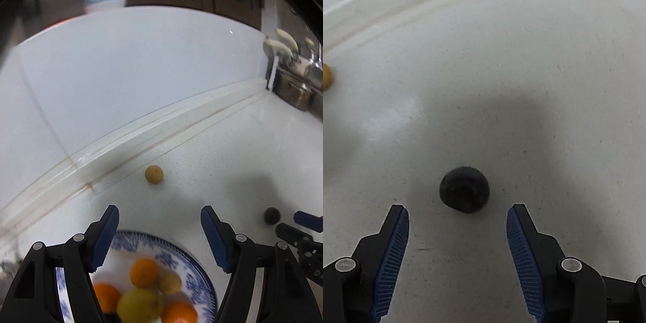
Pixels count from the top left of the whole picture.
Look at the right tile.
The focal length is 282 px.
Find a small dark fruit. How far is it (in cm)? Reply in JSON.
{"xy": [465, 190], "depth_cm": 15.1}
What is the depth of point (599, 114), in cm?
17.8
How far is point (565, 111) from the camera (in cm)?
18.6
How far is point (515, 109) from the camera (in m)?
0.196
